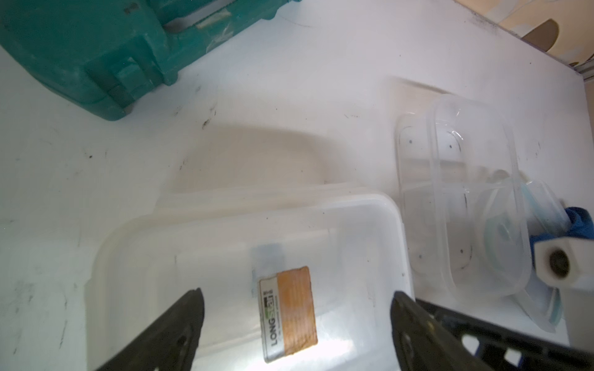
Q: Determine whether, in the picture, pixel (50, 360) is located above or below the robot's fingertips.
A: Below.
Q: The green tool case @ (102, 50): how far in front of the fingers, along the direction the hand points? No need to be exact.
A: About 3 inches.
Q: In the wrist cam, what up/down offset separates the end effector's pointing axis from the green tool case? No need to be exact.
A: Up: 4 inches.
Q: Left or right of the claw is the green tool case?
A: Left.
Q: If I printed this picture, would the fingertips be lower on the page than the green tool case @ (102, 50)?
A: Yes.
